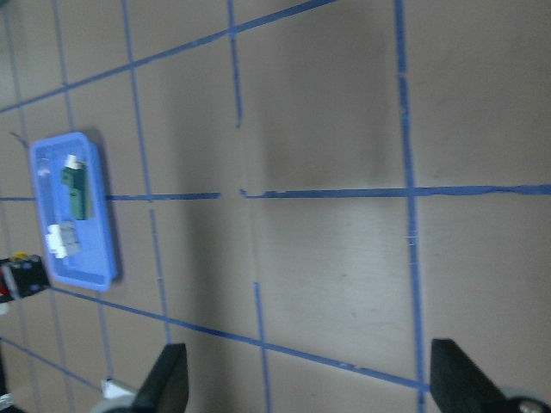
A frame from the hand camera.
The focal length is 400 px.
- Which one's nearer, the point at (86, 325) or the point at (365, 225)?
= point at (365, 225)
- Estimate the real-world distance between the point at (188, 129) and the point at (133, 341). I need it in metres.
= 0.485
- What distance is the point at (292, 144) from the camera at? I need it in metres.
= 0.545
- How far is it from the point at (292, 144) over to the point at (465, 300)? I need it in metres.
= 0.285
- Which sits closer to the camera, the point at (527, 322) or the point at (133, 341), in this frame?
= point at (527, 322)
